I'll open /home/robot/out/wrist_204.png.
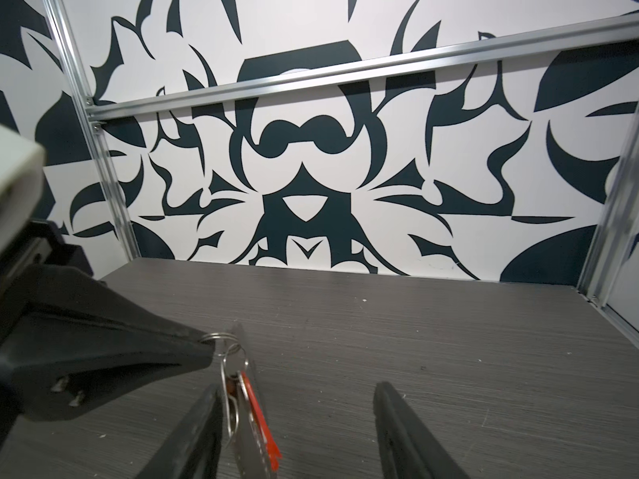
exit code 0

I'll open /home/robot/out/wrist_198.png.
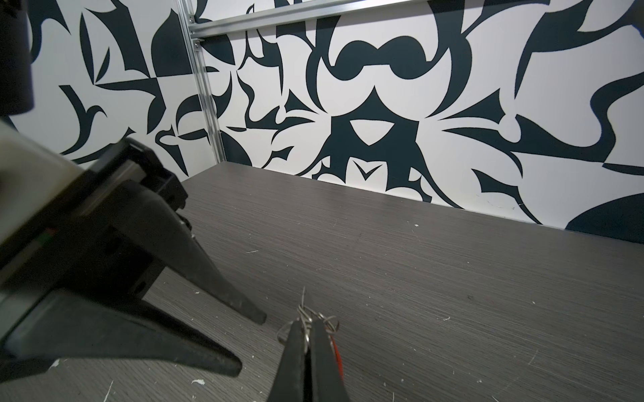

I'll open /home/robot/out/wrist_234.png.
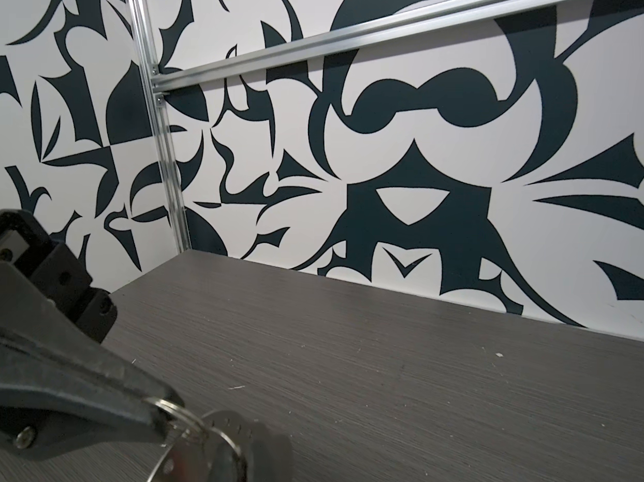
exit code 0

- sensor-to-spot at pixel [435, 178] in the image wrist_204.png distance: 574 millimetres
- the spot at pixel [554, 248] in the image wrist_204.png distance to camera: 573 millimetres
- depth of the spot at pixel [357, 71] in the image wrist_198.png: 536 millimetres
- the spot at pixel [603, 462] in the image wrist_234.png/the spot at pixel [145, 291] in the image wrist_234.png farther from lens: The spot at pixel [145, 291] in the image wrist_234.png
